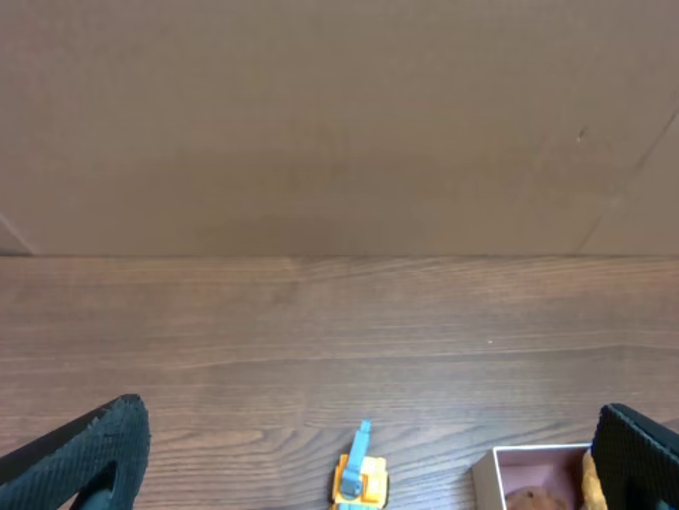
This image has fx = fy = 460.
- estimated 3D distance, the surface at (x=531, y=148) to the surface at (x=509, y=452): 34 centimeters
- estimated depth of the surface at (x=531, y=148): 52 centimeters
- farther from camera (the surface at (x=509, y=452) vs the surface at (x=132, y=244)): the surface at (x=132, y=244)
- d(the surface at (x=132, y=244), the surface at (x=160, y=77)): 30 centimeters
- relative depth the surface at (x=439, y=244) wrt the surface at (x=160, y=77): 23 centimeters
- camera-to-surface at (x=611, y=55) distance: 42 centimeters
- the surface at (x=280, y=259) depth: 70 centimeters
